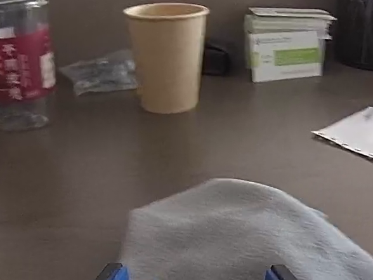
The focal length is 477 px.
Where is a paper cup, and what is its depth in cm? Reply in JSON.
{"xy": [167, 56], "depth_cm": 41.2}
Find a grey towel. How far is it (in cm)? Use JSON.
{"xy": [221, 243], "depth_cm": 21.2}
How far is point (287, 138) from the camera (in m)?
0.39
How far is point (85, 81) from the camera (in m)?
0.50
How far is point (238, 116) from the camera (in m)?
0.43
